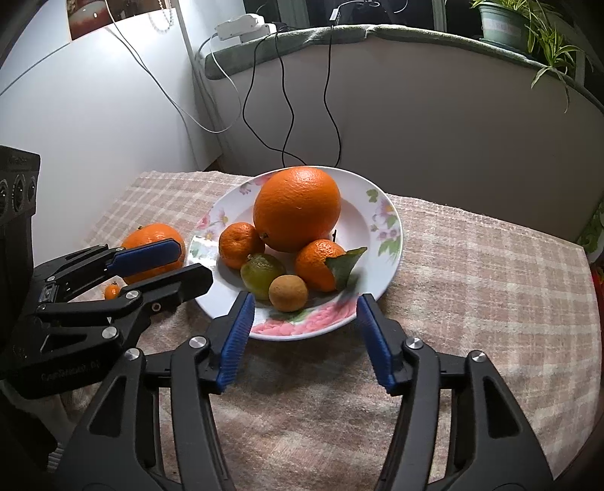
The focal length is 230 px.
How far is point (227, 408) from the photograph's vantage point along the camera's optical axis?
0.409 feet

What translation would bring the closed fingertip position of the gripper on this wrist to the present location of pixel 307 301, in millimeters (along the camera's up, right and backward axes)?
(-8, 2, -30)

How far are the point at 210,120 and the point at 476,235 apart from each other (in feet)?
2.300

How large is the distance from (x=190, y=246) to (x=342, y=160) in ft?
1.490

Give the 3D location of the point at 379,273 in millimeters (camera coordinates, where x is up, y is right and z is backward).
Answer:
(-23, 51, -150)

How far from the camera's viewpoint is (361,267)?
6.55 inches

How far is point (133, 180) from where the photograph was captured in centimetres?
42.6

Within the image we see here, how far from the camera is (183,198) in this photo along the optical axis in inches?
12.09

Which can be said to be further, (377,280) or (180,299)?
(377,280)

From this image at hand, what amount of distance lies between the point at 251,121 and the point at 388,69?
358 millimetres

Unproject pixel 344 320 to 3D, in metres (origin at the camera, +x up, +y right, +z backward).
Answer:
(-0.047, 0.024, -0.127)

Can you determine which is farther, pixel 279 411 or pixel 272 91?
pixel 272 91

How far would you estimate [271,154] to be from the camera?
0.605 metres

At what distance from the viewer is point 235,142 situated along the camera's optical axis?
2.034 ft

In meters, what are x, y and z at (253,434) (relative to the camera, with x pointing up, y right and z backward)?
(-0.127, -0.032, -0.108)

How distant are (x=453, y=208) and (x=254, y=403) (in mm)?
260

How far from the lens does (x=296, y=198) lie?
0.159 metres

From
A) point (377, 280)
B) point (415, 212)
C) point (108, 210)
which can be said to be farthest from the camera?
point (108, 210)

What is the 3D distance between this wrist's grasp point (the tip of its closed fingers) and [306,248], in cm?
4.3

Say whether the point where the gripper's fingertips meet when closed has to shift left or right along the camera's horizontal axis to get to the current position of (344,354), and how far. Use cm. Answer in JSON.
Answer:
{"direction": "right", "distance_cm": 2.7}

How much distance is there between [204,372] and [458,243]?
22.1cm

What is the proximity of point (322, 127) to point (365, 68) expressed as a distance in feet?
0.573

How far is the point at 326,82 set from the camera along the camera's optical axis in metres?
0.401

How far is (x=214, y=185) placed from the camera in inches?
12.35

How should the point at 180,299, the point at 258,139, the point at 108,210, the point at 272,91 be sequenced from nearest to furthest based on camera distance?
the point at 180,299 < the point at 108,210 < the point at 272,91 < the point at 258,139

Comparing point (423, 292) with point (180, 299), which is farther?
point (423, 292)

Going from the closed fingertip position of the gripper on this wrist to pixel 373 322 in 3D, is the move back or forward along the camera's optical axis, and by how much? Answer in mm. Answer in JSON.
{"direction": "back", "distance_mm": 37}
